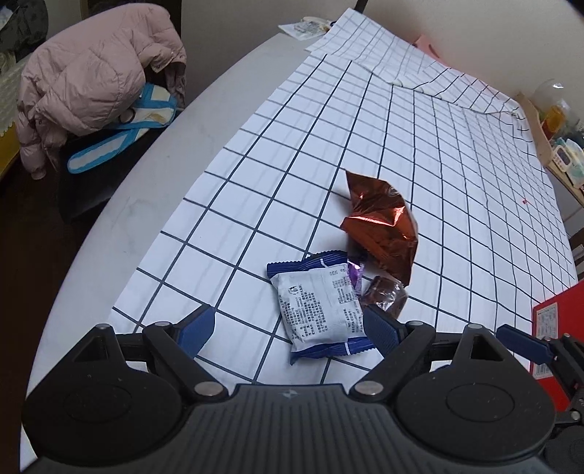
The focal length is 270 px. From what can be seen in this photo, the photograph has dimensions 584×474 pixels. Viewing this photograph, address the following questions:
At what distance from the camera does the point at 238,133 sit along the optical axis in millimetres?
295

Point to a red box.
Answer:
(558,328)

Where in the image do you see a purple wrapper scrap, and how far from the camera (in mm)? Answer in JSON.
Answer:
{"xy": [356, 273], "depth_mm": 223}

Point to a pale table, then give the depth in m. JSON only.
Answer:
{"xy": [153, 175], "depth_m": 0.246}

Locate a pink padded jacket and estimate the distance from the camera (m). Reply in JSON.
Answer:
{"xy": [91, 80], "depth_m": 0.457}

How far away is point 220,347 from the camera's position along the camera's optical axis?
7.35 inches

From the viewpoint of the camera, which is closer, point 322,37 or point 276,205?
point 276,205

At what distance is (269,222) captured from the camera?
0.245 m

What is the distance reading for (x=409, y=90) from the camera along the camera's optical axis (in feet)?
1.520

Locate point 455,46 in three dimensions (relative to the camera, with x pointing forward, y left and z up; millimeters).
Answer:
(598, -549, 652)

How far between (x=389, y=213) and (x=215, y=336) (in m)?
0.167

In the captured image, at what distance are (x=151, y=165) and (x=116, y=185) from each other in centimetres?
43.9

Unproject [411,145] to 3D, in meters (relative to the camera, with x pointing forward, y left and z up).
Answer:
(0.356, -0.180, 0.144)

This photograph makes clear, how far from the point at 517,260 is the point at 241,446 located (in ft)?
1.425

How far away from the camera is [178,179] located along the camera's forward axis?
24.9 centimetres

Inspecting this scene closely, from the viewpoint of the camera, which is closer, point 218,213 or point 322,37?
point 218,213

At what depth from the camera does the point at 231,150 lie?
0.280m

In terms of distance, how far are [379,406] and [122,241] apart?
232mm

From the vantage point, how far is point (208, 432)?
0.045 m

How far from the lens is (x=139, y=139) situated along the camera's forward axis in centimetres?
65.0

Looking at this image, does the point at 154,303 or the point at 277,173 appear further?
the point at 277,173
